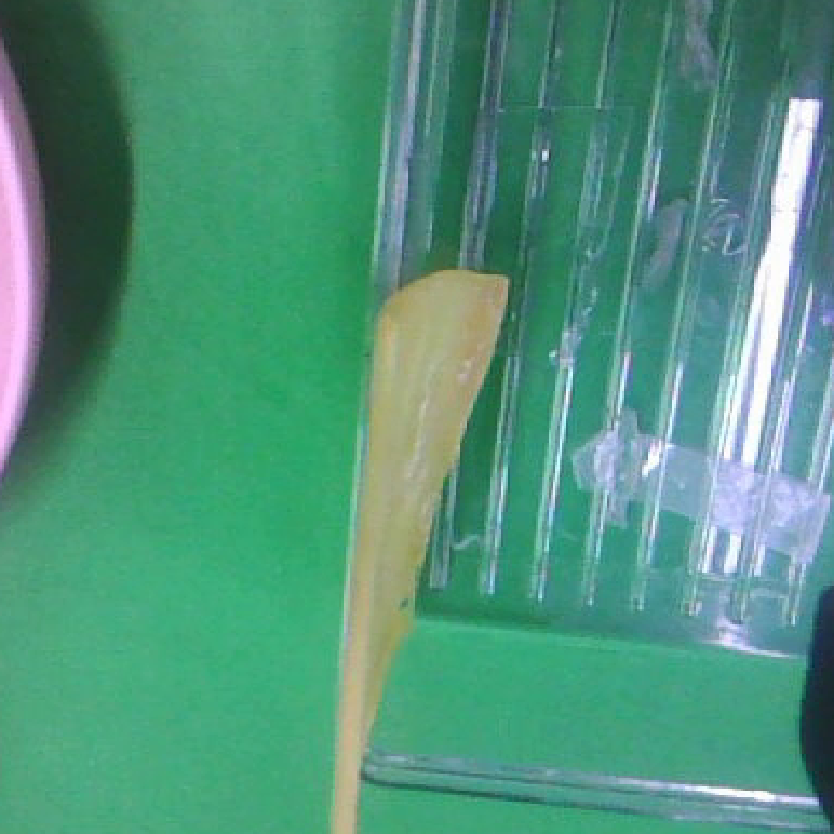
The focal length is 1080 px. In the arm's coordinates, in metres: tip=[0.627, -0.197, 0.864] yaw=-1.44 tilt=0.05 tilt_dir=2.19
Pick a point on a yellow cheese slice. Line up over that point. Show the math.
Yellow cheese slice: at (405, 463)
Going straight down, the gripper lands at: (383, 461)
Gap right in the image ≈ 0.004 m
Gap up in the image ≈ -0.003 m
Image right, in the arm's axes = (cos(yaw), sin(yaw)) = (cos(-1.44), sin(-1.44)) = (0.130, -0.991)
Image up, in the arm's axes = (-sin(yaw), cos(yaw)) = (0.991, 0.130)
Move = gap right × image right + gap up × image up = 0.004 × (0.130, -0.991) + (-0.003) × (0.991, 0.130) = (-0.002, -0.004) m
New position = tip + move = (0.627, -0.197) + (-0.002, -0.004) = (0.625, -0.201) m
Distance to move = √((-0.002)² + (-0.004)²) = 0.004 m
Already lined up (within 0.02 m)? 0.004 < 0.02, so yes
